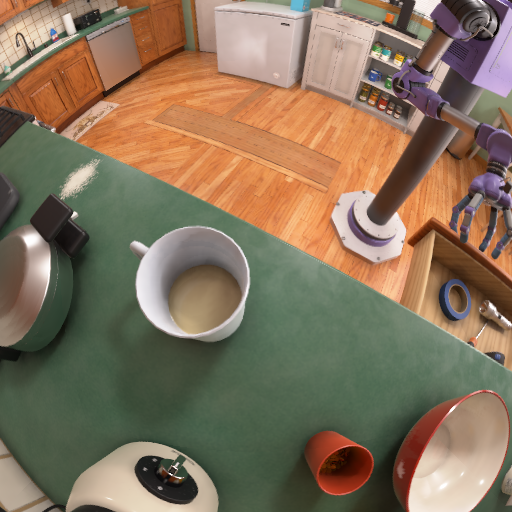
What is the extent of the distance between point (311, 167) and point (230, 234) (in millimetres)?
1482

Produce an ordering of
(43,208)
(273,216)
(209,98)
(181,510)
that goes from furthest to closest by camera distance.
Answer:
(209,98) > (273,216) > (43,208) > (181,510)

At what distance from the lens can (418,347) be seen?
1.046 feet

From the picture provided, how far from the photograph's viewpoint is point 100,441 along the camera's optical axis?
245mm

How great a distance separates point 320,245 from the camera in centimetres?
141.7

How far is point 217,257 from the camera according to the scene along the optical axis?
0.29 meters

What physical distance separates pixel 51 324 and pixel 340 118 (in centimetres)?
244.0

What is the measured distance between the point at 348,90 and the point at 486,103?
1533 mm

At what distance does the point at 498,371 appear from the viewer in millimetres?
287

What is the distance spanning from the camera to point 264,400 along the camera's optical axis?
0.954 ft

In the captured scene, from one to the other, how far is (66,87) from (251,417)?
3.03m

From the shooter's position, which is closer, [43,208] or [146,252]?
[146,252]

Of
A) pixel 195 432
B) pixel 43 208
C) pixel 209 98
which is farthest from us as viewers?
pixel 209 98

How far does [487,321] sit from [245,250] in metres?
0.73

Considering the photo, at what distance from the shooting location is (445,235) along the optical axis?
0.50 meters

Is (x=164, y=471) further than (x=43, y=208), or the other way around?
(x=43, y=208)

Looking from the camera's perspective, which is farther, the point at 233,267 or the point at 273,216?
the point at 273,216

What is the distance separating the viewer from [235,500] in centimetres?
22.4

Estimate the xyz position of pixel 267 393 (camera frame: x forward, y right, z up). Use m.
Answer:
(0.295, 0.015, -0.182)

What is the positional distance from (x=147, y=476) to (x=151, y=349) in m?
0.18

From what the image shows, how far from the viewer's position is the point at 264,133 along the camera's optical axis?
5.963 ft

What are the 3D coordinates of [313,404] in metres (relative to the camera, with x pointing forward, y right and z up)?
(0.289, 0.077, -0.200)

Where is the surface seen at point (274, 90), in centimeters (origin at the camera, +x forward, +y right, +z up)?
(213.8, 18.7, 167.5)
